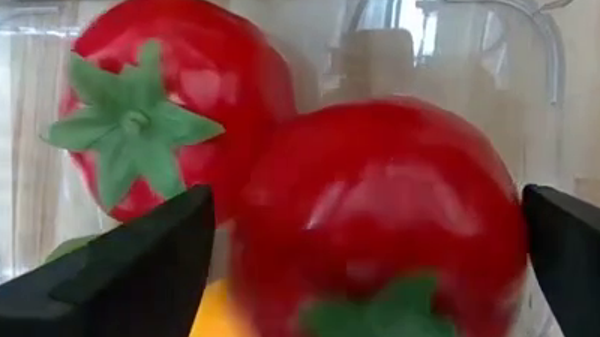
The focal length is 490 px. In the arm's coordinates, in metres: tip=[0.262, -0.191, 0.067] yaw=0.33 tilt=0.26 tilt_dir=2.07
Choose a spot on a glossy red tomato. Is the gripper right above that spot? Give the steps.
Glossy red tomato: pixel (377, 226)
Where the gripper would land: (371, 204)
Error right in the picture ≈ 0.000 m
Error up in the picture ≈ 0.000 m
Picture right, in the arm's axes = (cos(yaw), sin(yaw)) = (cos(0.33), sin(0.33)) = (0.946, 0.324)
Picture up, in the arm's axes = (-sin(yaw), cos(yaw)) = (-0.324, 0.946)
Move = error right × picture right + error up × picture up = 0.000 × (0.946, 0.324) + 0.000 × (-0.324, 0.946) = (0.000, 0.000) m
New position = tip + move = (0.262, -0.191) + (0.000, 0.000) = (0.262, -0.191) m
Distance to move = √(0.000² + 0.000²) = 0.000 m
Lined up (within 0.02 m)? 0.000 < 0.02, so yes
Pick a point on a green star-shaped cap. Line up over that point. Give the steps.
Green star-shaped cap: pixel (156, 102)
Where the gripper would land: (371, 204)
Error right in the picture ≈ -0.053 m
Error up in the picture ≈ 0.024 m
Picture right, in the arm's axes = (cos(yaw), sin(yaw)) = (cos(0.33), sin(0.33)) = (0.946, 0.324)
Picture up, in the arm's axes = (-sin(yaw), cos(yaw)) = (-0.324, 0.946)
Move = error right × picture right + error up × picture up = -0.053 × (0.946, 0.324) + 0.024 × (-0.324, 0.946) = (-0.058, 0.006) m
New position = tip + move = (0.262, -0.191) + (-0.058, 0.006) = (0.204, -0.185) m
Distance to move = √((-0.058)² + 0.006²) = 0.058 m
Lined up before moving (within 0.02 m)? 0.058 ≥ 0.02, so no
